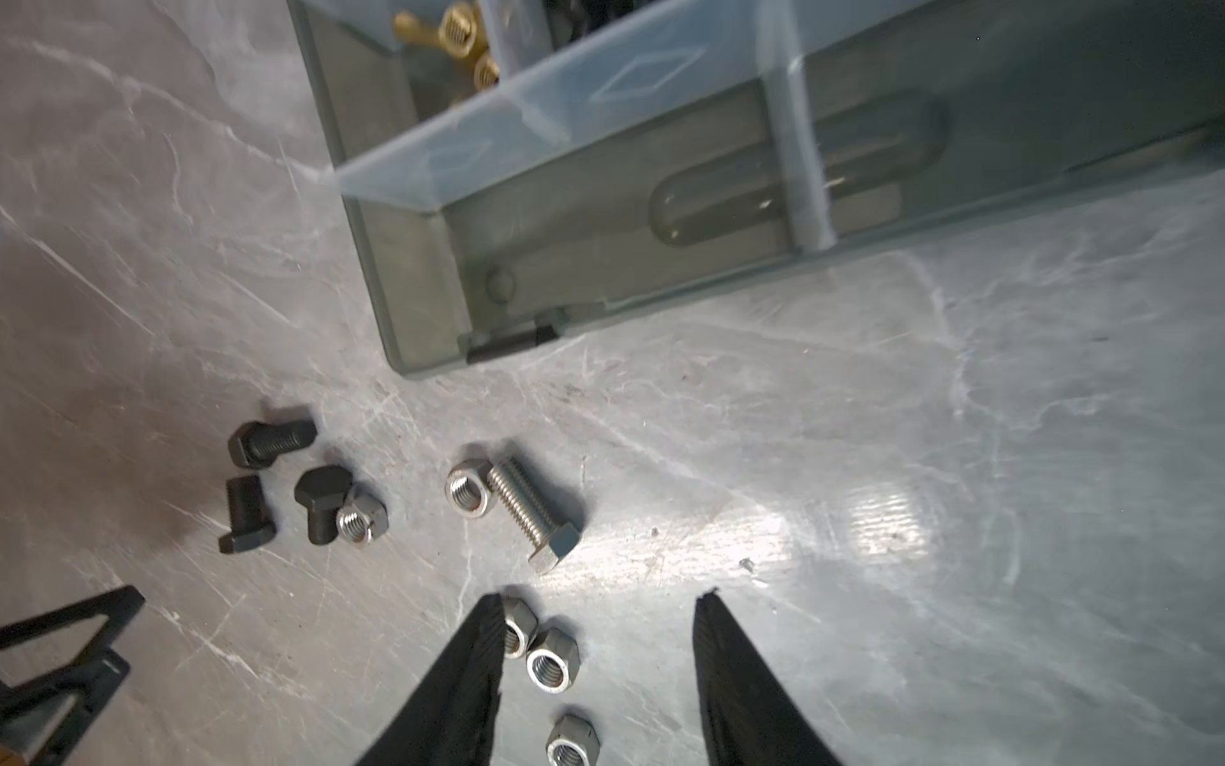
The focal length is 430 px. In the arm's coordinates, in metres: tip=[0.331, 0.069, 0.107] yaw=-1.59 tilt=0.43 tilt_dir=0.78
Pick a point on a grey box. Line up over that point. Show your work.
Grey box: pixel (598, 279)
Spot straight below the gripper: (673, 463)
Offset right in the picture ~ -0.033 m
Offset up in the picture ~ 0.072 m
Picture right, in the arm's axes = (cos(yaw), sin(yaw)) = (cos(-1.59), sin(-1.59)) = (-0.019, -1.000)
Picture up, in the arm's axes = (-sin(yaw), cos(yaw)) = (1.000, -0.019)
Move = offset right * picture right + offset up * picture up = -0.033 * (-0.019, -1.000) + 0.072 * (1.000, -0.019) = (0.073, 0.032) m
Target = tip + move = (0.331, 0.069) + (0.073, 0.032) = (0.404, 0.101) m
Length of the move = sqrt(0.073**2 + 0.032**2) = 0.080 m
Lined up before moving (within 0.02 m)? 0.080 >= 0.02, so no
